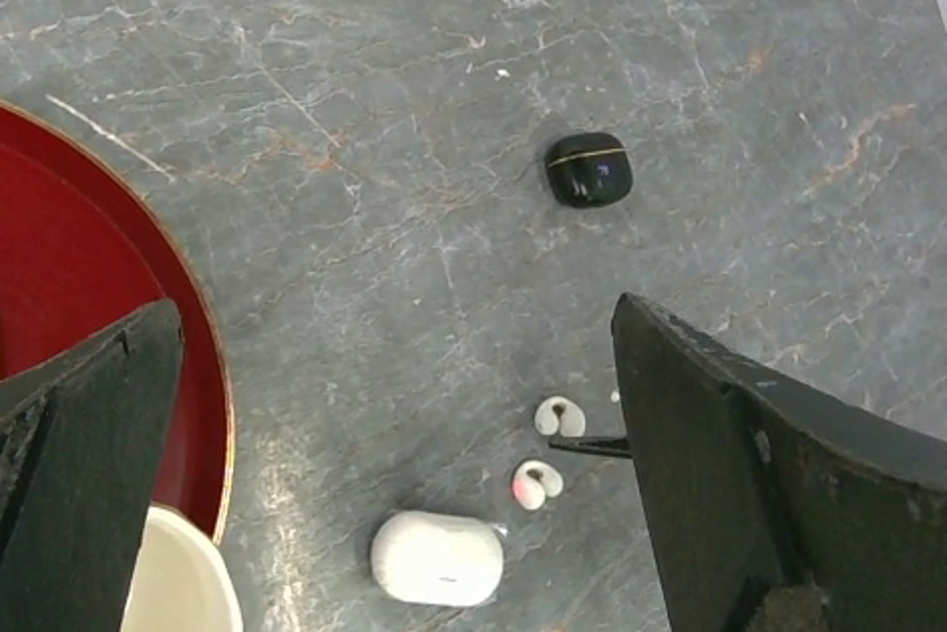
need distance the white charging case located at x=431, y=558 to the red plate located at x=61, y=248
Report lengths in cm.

21.9 centimetres

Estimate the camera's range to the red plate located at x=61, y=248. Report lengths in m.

0.347 metres

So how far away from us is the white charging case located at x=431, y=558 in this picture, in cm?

36.3 centimetres

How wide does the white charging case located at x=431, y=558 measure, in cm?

3.9 centimetres

